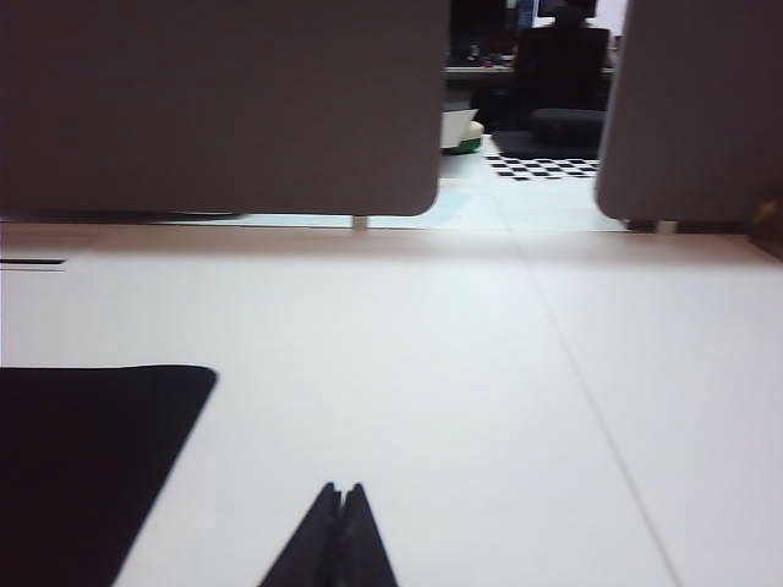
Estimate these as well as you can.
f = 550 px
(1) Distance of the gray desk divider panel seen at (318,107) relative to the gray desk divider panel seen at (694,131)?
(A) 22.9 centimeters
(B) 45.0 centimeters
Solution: B
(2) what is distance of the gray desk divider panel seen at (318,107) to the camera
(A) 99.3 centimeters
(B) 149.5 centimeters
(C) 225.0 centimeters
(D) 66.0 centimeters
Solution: D
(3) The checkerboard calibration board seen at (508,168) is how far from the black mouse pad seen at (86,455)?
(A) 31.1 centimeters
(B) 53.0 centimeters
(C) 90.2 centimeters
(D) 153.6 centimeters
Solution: C
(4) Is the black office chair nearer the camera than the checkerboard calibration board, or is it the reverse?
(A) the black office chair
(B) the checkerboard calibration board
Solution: B
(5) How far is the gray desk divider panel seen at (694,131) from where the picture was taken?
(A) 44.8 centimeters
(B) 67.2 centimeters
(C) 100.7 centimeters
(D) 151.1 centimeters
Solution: B
